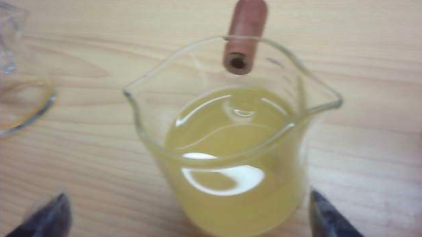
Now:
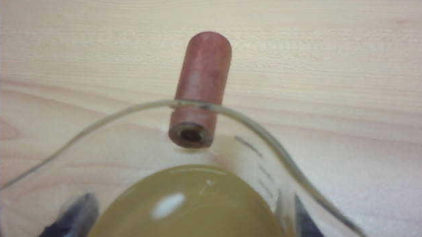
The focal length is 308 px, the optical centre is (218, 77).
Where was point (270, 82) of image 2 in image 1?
[299, 40]
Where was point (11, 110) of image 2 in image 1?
[100, 58]
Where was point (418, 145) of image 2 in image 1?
[414, 84]
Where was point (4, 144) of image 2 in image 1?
[97, 80]
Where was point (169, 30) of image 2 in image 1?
[217, 1]
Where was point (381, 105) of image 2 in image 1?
[389, 56]
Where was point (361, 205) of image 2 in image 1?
[361, 121]
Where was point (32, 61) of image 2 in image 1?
[111, 25]
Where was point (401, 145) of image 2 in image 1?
[400, 83]
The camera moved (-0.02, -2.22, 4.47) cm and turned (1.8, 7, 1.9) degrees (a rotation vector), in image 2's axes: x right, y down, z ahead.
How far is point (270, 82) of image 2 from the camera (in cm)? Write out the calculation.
Same point in image 1: (299, 40)
Lens distortion: small
Corrected for the turn = (299, 40) rotated by (-1.8, -7, -1.9) degrees = (259, 49)
Shift in y = 49 − 82 = -33 px
Pixels from centre = 49 − 77 = -28 px
Depth = (focal length × move down − pixels from centre × move ahead) ÷ shift = (308 × (-2.22) − (-28) × 4.47) ÷ (-33) = (-683.76 − (-125.16)) ÷ (-33) = -558.6 ÷ (-33) = 16.9 cm
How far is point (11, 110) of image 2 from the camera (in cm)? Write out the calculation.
Same point in image 1: (100, 58)
Lens distortion: small
Corrected for the turn = (100, 58) rotated by (-1.8, -7, -1.9) degrees = (54, 72)
Shift in x = 54 − 11 = 43 px
Pixels from centre = 54 − 218 = -164 px
Depth = (focal length × move right − pixels from centre × move ahead) ÷ shift = (308 × (-0.02) − (-164) × 4.47) ÷ 43 = (-6.16 − (-733.08)) ÷ 43 = 726.92 ÷ 43 = 16.9 cm
